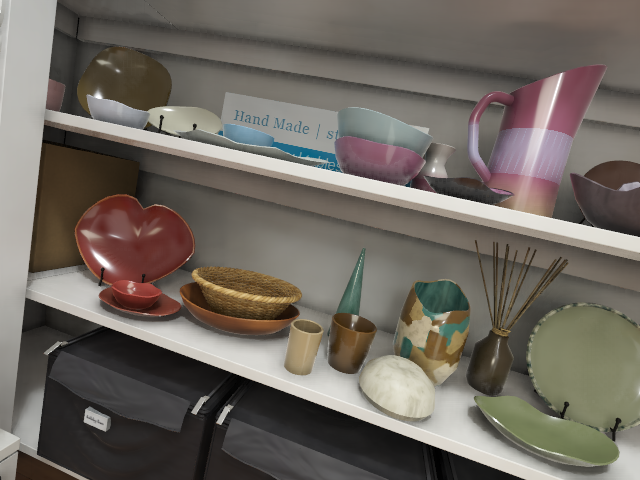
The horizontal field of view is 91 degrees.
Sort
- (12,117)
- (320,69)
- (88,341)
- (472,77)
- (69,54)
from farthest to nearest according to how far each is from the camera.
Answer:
1. (69,54)
2. (320,69)
3. (472,77)
4. (88,341)
5. (12,117)

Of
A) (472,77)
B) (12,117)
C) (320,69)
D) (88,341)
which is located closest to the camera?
(12,117)

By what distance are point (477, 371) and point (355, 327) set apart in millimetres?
245

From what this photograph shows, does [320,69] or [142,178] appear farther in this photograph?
[142,178]

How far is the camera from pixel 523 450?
45.5 centimetres

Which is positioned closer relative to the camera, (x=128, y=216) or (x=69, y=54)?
(x=128, y=216)

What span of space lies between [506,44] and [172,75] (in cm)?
79.6

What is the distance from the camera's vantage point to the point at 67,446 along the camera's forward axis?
0.58 m

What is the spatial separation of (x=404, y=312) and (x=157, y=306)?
48.5 centimetres

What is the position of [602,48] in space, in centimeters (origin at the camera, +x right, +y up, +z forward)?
(46.3, 31.4, 51.3)

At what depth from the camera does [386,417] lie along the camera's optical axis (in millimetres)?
459

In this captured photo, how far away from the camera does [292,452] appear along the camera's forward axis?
48.3 cm

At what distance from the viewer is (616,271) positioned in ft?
2.14

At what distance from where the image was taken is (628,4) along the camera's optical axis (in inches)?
16.36

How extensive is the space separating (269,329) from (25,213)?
1.561 ft

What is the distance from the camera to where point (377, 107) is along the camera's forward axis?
74.5cm

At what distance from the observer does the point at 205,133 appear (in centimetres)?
48.9

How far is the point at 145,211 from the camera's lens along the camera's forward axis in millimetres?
713

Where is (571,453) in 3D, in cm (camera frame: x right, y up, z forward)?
(37.5, -31.9, 46.7)

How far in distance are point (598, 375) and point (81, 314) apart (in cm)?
94.6

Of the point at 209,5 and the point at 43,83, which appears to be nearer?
the point at 43,83

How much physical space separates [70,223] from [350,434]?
738 mm

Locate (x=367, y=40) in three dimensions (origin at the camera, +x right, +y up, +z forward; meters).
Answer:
(0.100, 0.418, 0.656)
